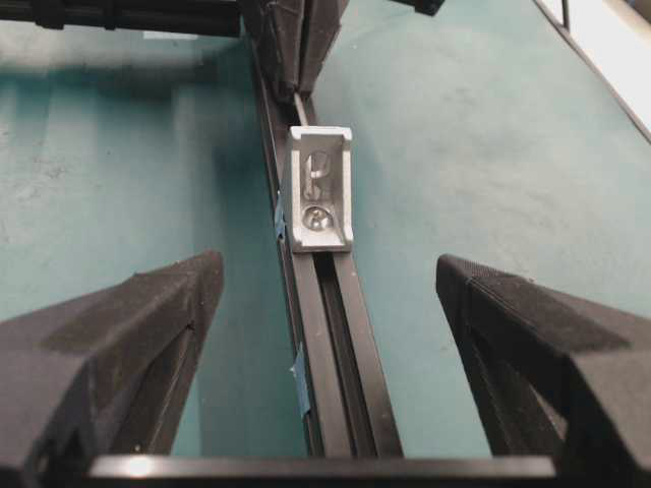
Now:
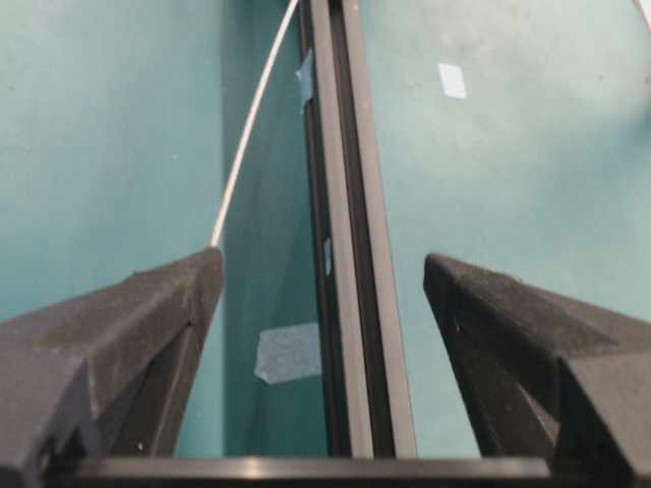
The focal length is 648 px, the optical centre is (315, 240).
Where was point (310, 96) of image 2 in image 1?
[309, 407]
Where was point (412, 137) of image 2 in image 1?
[459, 418]
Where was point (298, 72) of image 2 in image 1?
[293, 367]
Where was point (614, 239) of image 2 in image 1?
out of view
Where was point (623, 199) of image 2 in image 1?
out of view
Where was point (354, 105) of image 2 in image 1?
[370, 419]
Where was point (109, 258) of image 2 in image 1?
out of view
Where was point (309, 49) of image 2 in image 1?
[301, 340]
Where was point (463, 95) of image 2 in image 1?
hidden
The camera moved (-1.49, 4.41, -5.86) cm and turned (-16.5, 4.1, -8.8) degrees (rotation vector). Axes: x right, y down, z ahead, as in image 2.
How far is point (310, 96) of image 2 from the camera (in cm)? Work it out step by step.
Match in image 1: (309, 407)
Lens distortion: small
Without the rotation = (309, 407) rotated by (16.5, -4.1, 8.8) degrees = (253, 211)
Disparity in y = 211 − 96 = 115 px
Pixels from centre = 211 − 240 = -29 px
Depth = (focal length × move down − pixels from centre × move ahead) / disparity = (648 × 4.41 − (-29) × (-5.86)) / 115 = (2857.68 − 169.94) / 115 = 2687.74 / 115 = 23.4 cm
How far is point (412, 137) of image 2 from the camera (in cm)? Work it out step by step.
Match in image 1: (459, 418)
Lens distortion: small
Without the rotation = (459, 418) rotated by (16.5, -4.1, 8.8) degrees = (393, 242)
Disparity in y = 242 − 137 = 105 px
Pixels from centre = 242 − 240 = 2 px
Depth = (focal length × move down − pixels from centre × move ahead) / disparity = (648 × 4.41 − 2 × (-5.86)) / 105 = (2857.68 − (-11.72)) / 105 = 2869.4 / 105 = 27.3 cm
